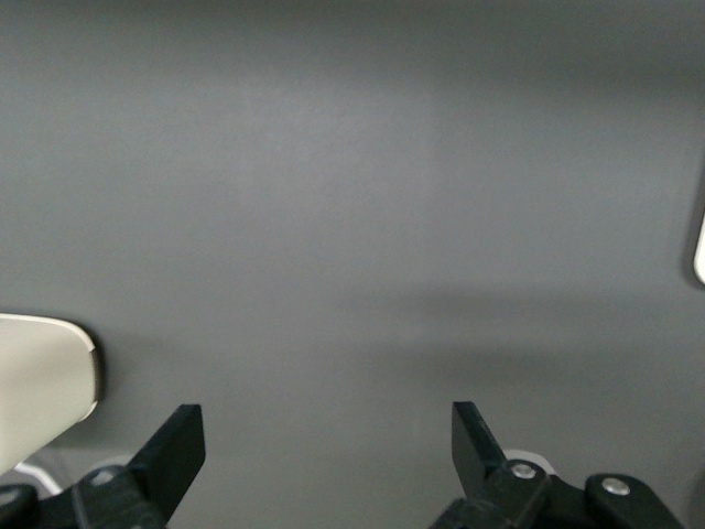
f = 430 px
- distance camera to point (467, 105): 0.47 m.
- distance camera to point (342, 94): 0.47 m.
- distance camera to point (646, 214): 0.47 m.
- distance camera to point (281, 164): 0.49 m.
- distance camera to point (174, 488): 0.13 m.
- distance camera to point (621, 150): 0.46 m.
